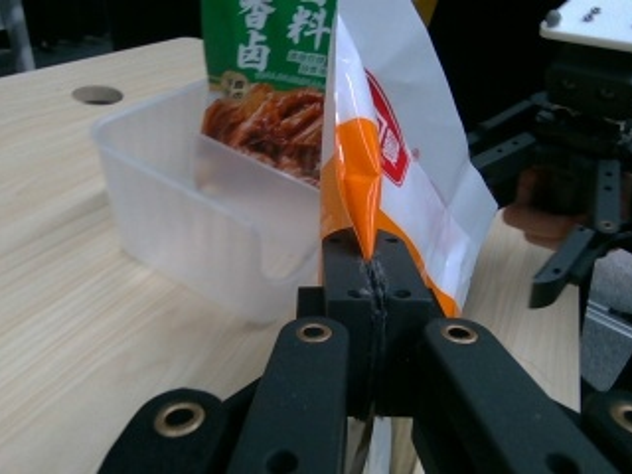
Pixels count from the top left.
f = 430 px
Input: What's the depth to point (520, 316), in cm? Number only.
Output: 33.5
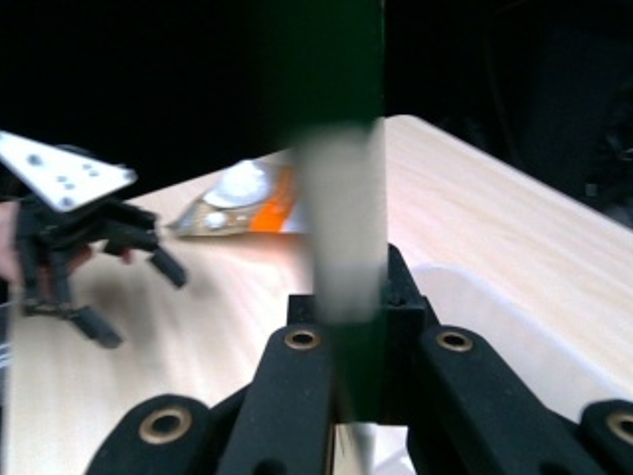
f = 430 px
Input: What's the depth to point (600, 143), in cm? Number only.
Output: 123.2
